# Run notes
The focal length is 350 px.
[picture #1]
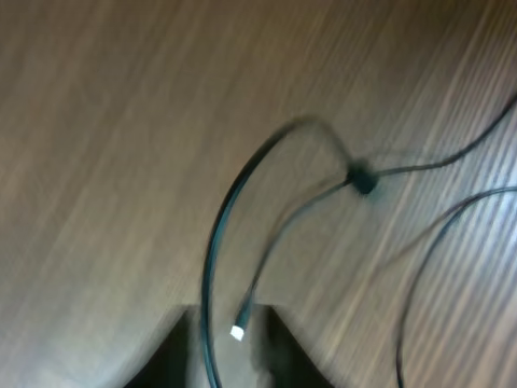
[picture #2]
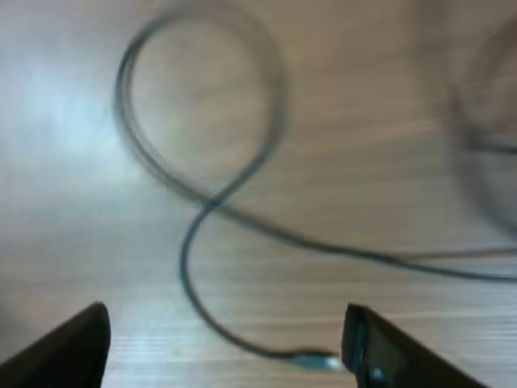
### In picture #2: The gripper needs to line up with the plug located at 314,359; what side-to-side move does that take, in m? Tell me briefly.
It comes to 0.059 m right.

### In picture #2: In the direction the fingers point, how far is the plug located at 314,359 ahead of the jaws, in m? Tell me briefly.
Roughly 0.105 m ahead of the tips.

